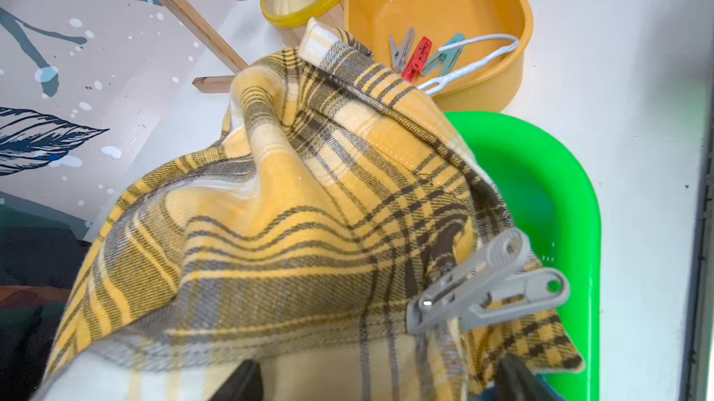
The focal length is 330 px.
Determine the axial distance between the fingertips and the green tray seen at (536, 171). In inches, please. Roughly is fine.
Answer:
About 4 inches.
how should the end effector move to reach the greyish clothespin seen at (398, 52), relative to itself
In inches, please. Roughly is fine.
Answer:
The greyish clothespin seen at (398, 52) is 1 inch right, 2 inches up and 13 inches forward.
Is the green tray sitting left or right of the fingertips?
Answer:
Pretty sure it's right.
